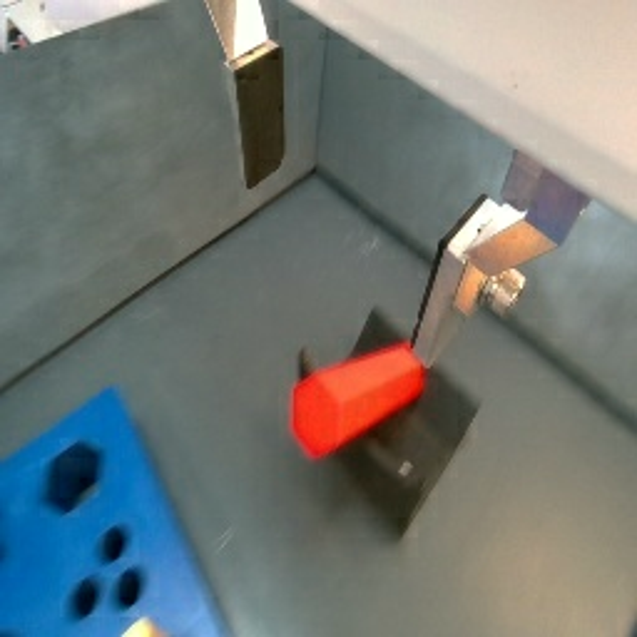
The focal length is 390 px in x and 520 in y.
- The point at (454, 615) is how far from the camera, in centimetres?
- I'd estimate 28.8 centimetres.
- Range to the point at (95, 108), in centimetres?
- Close to 41.0 centimetres.
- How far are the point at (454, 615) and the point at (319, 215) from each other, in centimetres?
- Just about 36.8 centimetres.
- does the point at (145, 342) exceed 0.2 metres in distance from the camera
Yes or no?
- Yes.
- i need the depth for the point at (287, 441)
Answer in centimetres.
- 35.5 centimetres from the camera.
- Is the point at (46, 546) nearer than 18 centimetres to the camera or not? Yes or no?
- No.
